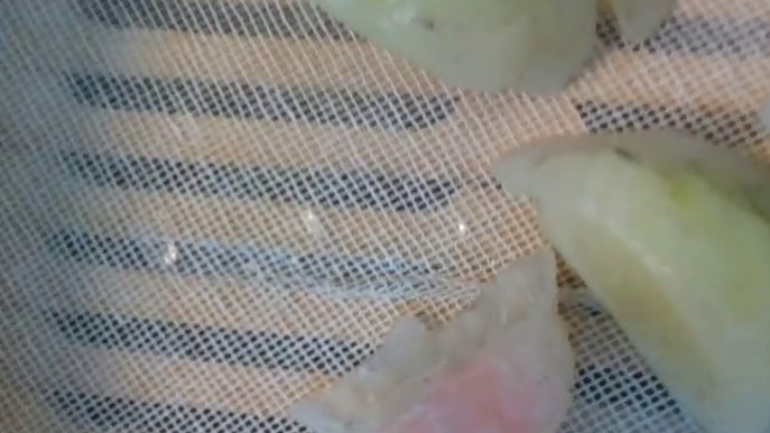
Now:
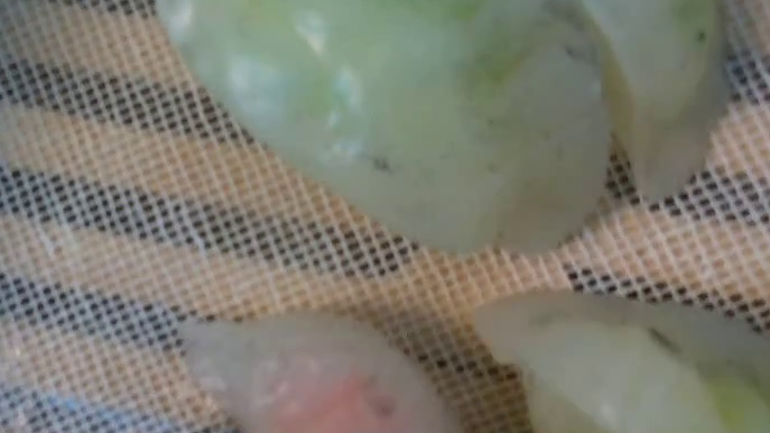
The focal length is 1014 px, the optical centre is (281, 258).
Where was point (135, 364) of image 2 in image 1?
[251, 212]
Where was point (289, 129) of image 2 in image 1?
[360, 9]
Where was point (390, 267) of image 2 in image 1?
[439, 116]
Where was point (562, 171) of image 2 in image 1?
[561, 23]
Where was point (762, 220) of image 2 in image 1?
[718, 48]
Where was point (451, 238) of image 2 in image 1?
[483, 81]
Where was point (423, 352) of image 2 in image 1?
[469, 178]
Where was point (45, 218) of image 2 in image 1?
[172, 110]
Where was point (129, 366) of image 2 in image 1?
[246, 214]
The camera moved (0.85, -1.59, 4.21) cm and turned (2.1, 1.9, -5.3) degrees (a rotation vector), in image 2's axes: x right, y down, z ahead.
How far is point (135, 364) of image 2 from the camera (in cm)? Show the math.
Match in image 1: (251, 212)
Lens distortion: small
With the camera's turn undone = (251, 212) rotated by (-2.1, -1.9, 5.3) degrees = (220, 245)
Parallax in y = 245 - 364 = -119 px
Pixels from centre = 245 - 258 = -13 px
Depth = (focal length * move down - pixels from centre * move ahead) / parallax = (1014 * (-1.59) - (-13) * 4.21) / (-119) = (-1612.26 - (-54.73)) / (-119) = -1557.53 / (-119) = 13.1 cm
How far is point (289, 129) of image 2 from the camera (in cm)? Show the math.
Match in image 1: (360, 9)
Lens distortion: small
With the camera's turn undone = (360, 9) rotated by (-2.1, -1.9, 5.3) degrees = (346, 55)
Parallax in y = 55 - 129 = -74 px
Pixels from centre = 55 - 258 = -203 px
Depth = (focal length * move down - pixels from centre * move ahead) / parallax = (1014 * (-1.59) - (-203) * 4.21) / (-74) = (-1612.26 - (-854.63)) / (-74) = -757.63 / (-74) = 10.2 cm
